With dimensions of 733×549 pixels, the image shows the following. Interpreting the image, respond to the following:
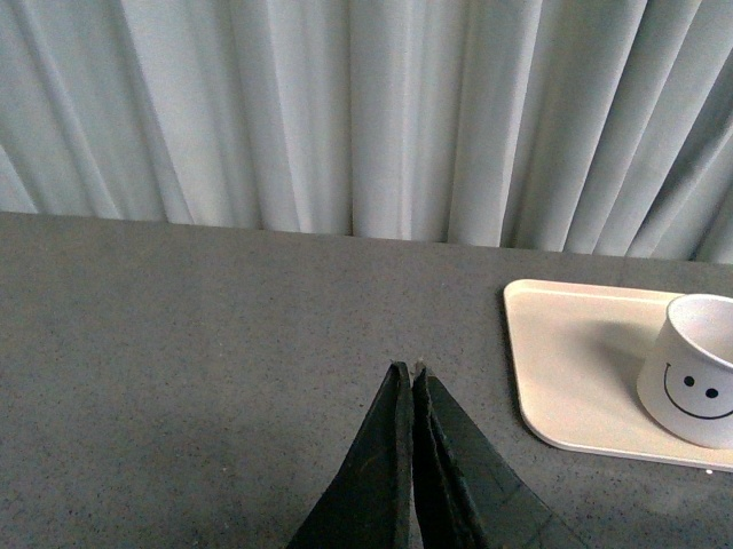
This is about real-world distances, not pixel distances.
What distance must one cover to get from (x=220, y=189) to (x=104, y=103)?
17.4cm

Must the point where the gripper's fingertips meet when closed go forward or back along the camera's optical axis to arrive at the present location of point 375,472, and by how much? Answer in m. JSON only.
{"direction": "back", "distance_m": 0.035}

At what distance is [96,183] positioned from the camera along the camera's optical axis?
63.6 cm

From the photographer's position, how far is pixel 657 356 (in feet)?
1.181

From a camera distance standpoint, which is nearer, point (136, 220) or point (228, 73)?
point (228, 73)

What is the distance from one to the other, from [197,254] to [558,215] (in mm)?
469

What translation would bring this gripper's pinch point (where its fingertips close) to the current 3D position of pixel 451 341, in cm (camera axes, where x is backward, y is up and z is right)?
(-35.3, -3.8, 7.6)

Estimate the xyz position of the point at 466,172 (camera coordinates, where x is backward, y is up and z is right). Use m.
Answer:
(-0.557, 0.133, 0.123)

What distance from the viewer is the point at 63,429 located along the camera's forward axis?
358 mm

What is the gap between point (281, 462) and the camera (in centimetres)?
33.5

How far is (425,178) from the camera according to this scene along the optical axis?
0.591 m

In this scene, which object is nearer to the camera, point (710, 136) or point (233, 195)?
point (710, 136)

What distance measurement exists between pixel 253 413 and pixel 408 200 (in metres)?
0.343

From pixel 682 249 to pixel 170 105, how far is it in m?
0.690

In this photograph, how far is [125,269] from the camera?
0.569 metres

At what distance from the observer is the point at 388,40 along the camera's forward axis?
47.2 cm

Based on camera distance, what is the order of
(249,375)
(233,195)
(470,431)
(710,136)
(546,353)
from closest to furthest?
(470,431) < (249,375) < (546,353) < (710,136) < (233,195)

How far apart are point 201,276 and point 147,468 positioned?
26.9cm

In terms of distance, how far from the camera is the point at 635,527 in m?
0.295

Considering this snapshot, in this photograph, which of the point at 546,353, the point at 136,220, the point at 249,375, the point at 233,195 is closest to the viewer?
the point at 249,375

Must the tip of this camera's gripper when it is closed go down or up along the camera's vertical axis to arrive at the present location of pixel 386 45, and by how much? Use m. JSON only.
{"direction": "up", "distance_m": 0.269}

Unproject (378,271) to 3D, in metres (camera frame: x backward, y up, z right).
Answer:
(-0.570, 0.012, 0.016)

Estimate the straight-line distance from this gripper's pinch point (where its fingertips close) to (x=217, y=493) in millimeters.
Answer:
271

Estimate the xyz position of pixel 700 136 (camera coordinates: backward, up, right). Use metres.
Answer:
(-0.507, 0.162, 0.374)

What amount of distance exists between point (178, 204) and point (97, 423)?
0.358 meters

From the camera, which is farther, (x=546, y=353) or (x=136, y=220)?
(x=136, y=220)

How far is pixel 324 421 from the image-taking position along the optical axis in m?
0.368
